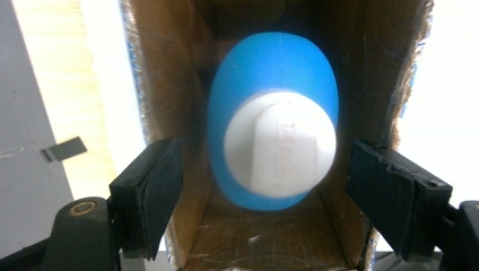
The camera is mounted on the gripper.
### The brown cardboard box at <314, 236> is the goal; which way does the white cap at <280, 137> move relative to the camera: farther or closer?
Farther.

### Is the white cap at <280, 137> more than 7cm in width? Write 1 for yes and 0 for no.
0

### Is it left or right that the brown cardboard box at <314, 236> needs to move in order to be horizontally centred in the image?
Left.

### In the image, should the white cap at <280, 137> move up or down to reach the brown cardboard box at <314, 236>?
Down.

